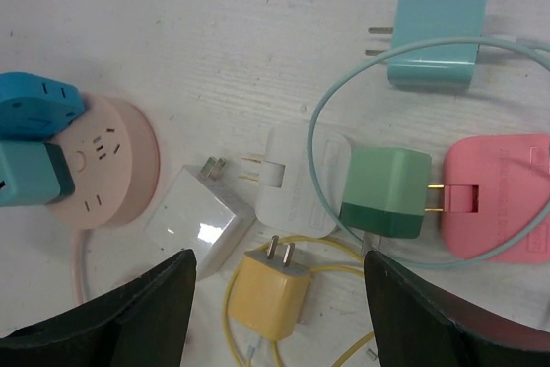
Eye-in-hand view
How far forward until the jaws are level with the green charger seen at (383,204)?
4.9 centimeters
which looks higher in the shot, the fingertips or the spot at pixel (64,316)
the fingertips
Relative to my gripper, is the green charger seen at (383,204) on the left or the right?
right
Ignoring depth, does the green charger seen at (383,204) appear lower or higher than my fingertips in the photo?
higher
